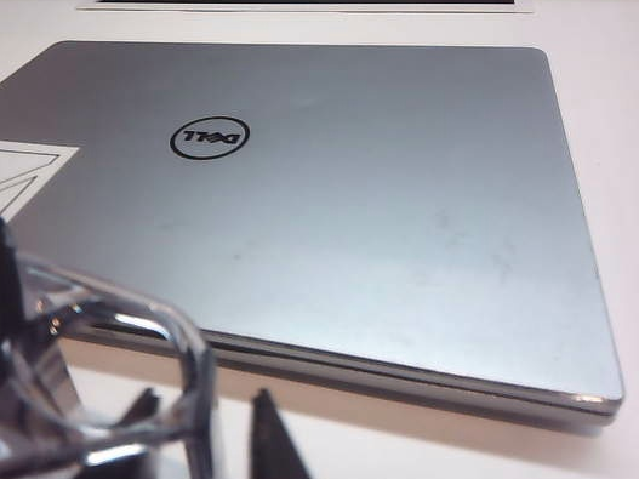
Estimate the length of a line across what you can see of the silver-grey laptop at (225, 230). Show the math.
Real size ≈ 22.4 cm
Edges: (12, 228), (588, 235)
Apparent size = √((588 − 12)² + (235 − 228)²) = 576 px
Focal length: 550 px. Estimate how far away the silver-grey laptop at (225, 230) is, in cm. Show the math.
Depth = focal length × real size / apparent size = 550 × 22.4 / 576 = 21.4 cm
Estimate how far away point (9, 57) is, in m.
0.448
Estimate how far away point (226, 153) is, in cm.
26.2
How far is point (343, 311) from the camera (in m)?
0.181
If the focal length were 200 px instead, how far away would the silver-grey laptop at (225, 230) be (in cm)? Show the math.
Depth = focal length × real size / apparent size = 200 × 22.4 / 576 = 7.8 cm
